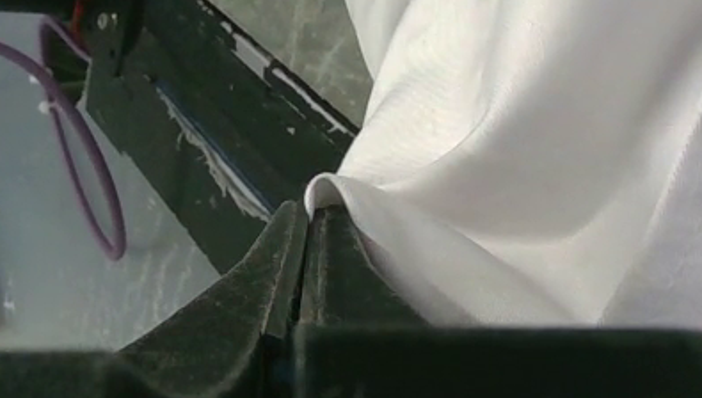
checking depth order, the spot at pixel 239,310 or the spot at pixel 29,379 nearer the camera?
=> the spot at pixel 29,379
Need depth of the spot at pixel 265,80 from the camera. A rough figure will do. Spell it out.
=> thirty-seven centimetres
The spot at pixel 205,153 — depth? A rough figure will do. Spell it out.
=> forty-one centimetres
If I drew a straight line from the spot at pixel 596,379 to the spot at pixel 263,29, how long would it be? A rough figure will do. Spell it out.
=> thirty-five centimetres
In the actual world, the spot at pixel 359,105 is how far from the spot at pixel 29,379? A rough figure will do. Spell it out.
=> twenty-nine centimetres
